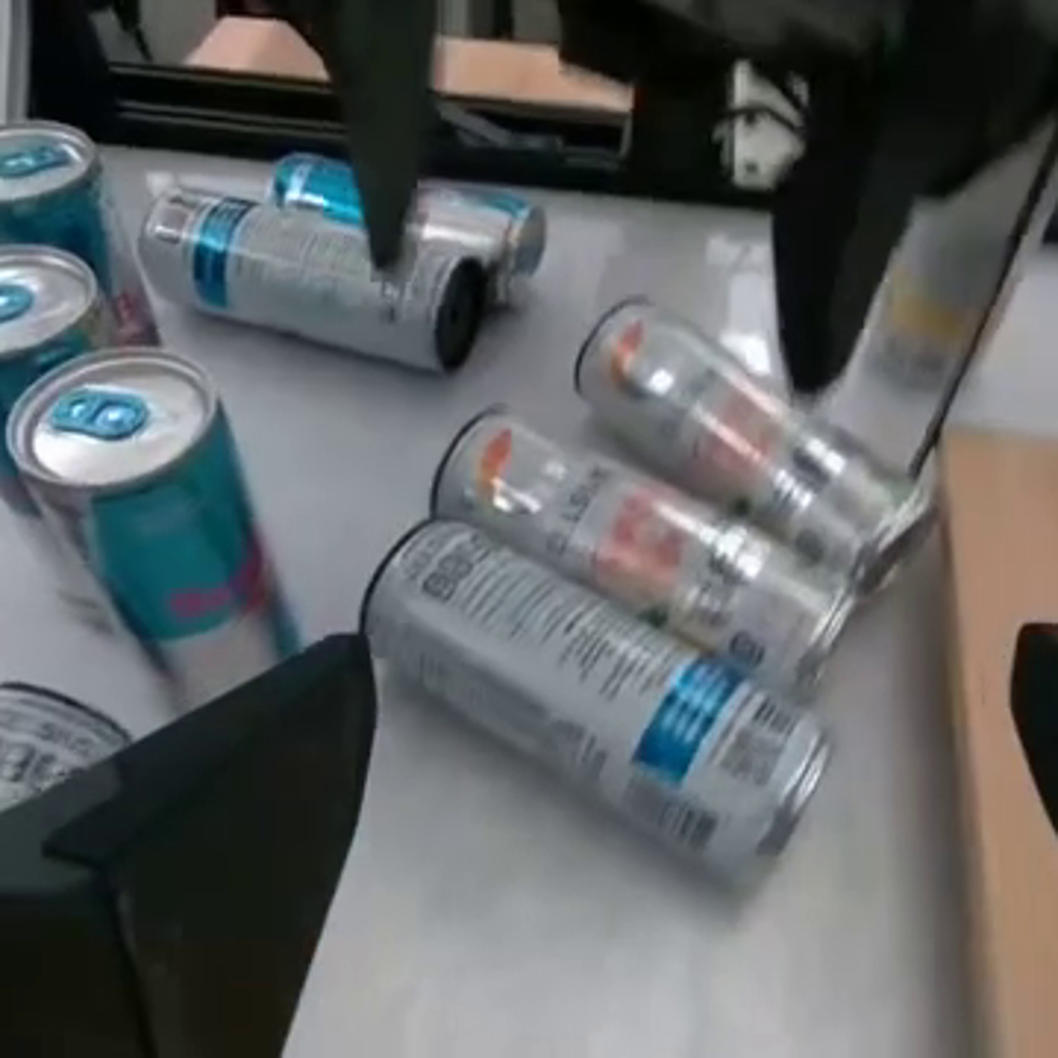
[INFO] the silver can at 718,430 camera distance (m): 0.380
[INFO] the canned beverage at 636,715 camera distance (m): 0.290
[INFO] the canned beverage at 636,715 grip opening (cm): 5.4
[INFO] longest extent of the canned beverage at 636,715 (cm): 15.5
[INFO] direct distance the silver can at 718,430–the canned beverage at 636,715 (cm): 13.6
